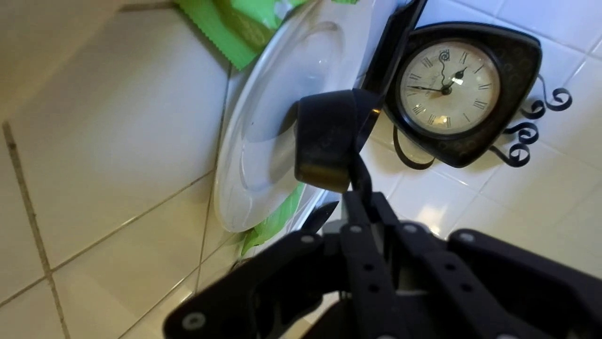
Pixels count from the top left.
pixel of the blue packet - no blue packet in view
plate position in the image - (x=259, y=155)
